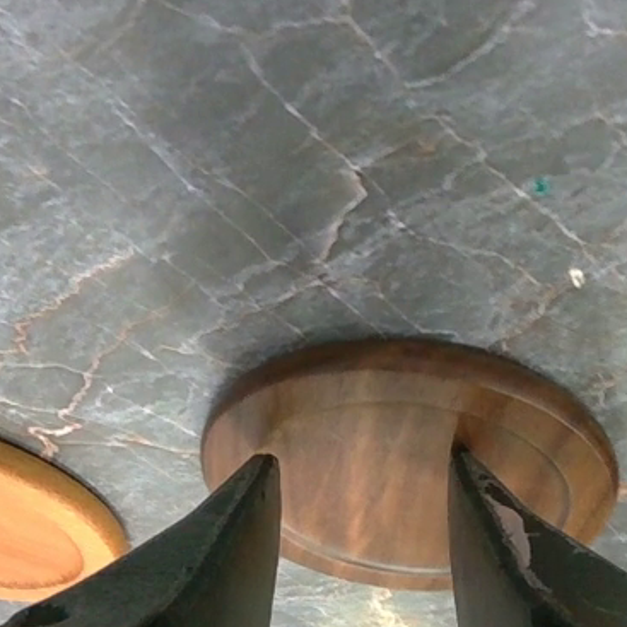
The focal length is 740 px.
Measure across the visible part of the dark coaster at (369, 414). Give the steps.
Actual size ≈ 8.6 cm
Edges: (202, 463), (615, 463)
Apparent size = 615 - 202 = 413 px
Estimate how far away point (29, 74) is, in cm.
10.0
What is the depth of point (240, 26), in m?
0.092
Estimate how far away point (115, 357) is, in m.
0.145
